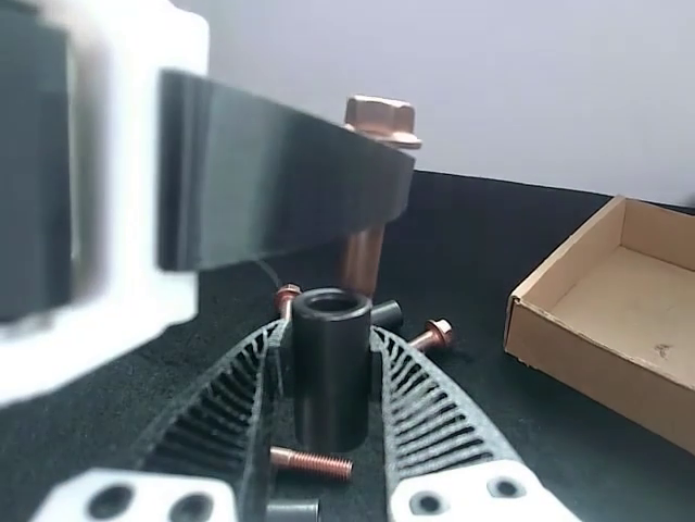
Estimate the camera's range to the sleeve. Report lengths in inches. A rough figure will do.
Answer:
Approx. 5 inches.
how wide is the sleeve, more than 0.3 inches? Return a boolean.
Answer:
True
